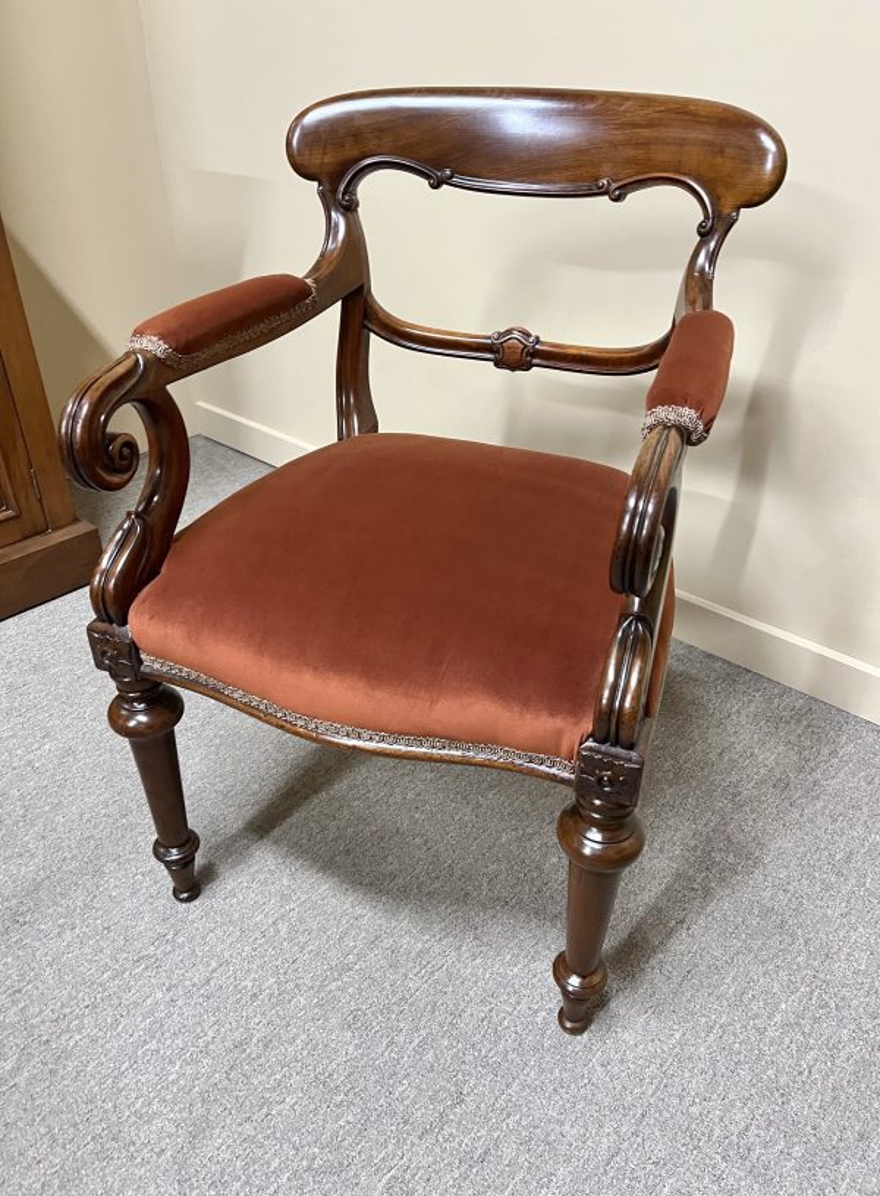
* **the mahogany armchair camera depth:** 4.3ft
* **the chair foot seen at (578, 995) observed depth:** 4.3ft
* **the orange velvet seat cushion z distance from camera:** 4.0ft
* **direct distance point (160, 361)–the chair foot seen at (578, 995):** 2.4ft
